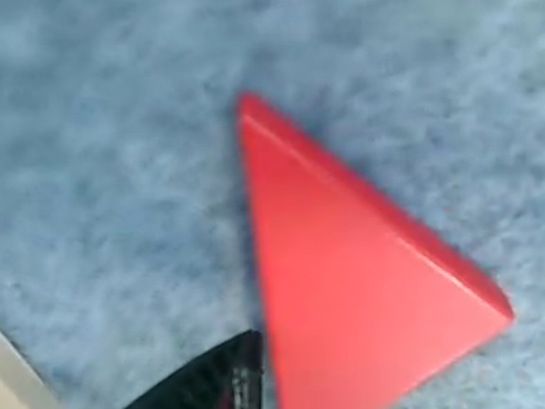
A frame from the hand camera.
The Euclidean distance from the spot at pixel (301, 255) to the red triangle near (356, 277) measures 1.1 centimetres.
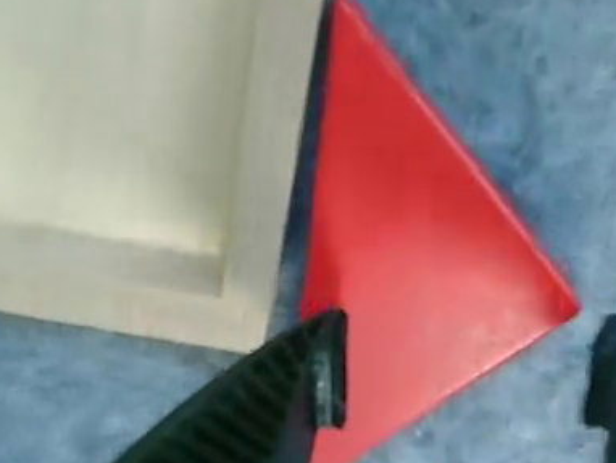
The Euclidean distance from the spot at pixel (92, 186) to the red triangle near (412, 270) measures 5.8 centimetres.
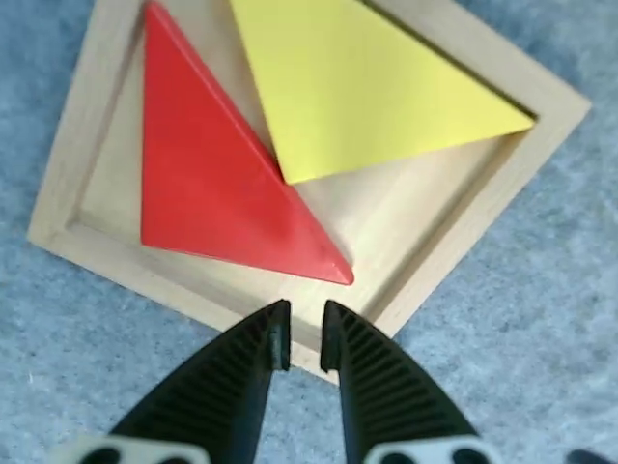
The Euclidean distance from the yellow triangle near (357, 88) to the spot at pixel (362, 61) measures 0.7 centimetres.
